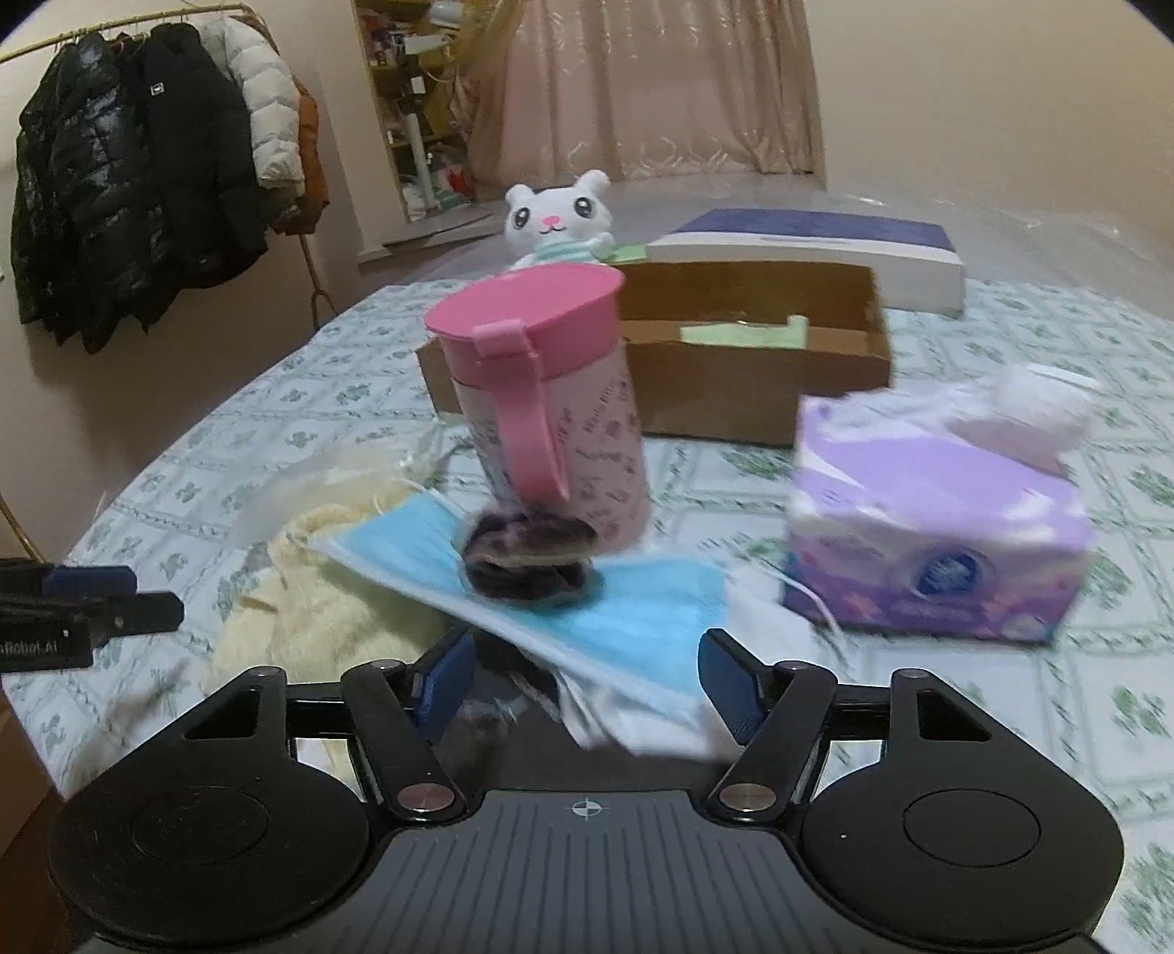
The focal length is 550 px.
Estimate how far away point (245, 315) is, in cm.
127.8
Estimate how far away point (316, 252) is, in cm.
149.1
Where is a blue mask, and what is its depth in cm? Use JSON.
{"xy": [629, 637], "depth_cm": 21.7}
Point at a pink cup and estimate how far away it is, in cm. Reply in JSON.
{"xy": [532, 343], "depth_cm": 20.7}
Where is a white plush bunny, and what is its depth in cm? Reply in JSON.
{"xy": [552, 223], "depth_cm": 55.6}
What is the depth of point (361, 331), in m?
0.69
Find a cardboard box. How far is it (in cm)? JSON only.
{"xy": [715, 392], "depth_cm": 32.3}
